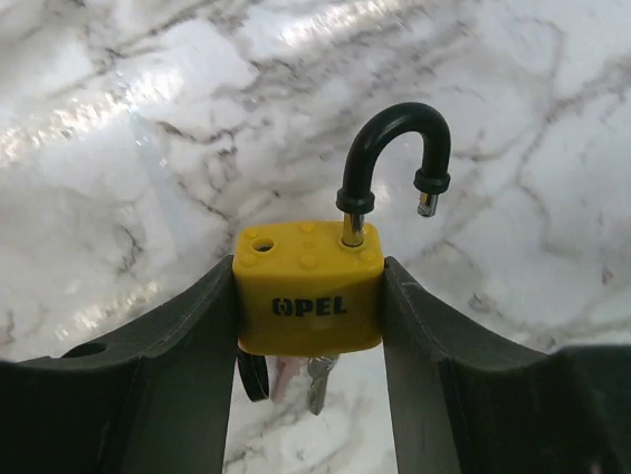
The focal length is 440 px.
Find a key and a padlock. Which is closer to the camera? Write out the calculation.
Key: pixel (317, 400), depth ≈ 19.6 cm
Padlock: pixel (307, 275), depth ≈ 12.2 cm
Depths: 12.2 < 19.6
Answer: padlock
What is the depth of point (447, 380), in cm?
6.0
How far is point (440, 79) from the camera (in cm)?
17.4
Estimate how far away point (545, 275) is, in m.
0.207
